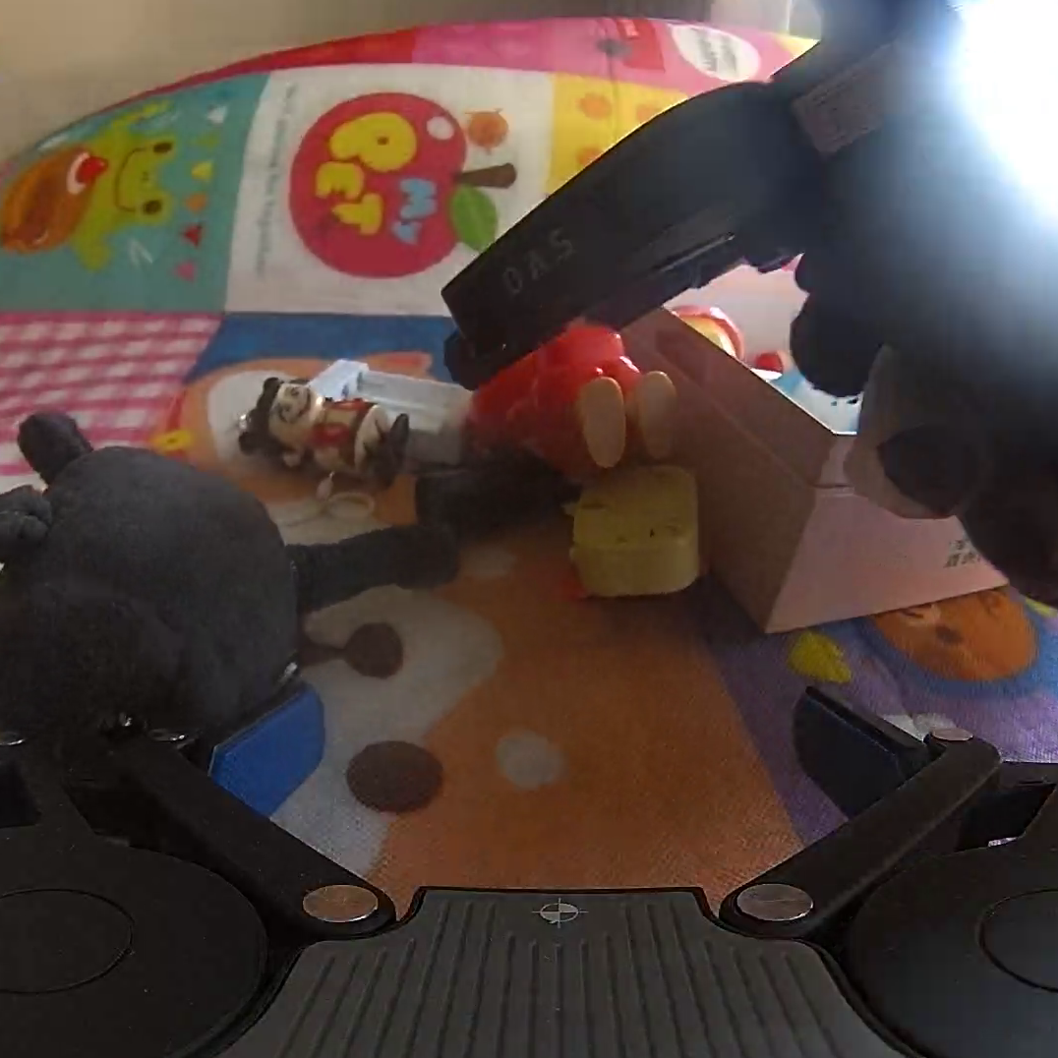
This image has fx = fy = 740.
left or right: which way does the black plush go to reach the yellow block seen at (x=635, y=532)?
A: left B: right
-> B: right
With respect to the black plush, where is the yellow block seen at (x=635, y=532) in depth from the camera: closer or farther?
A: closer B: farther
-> B: farther
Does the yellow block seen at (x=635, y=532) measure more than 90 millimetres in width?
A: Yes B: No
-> B: No
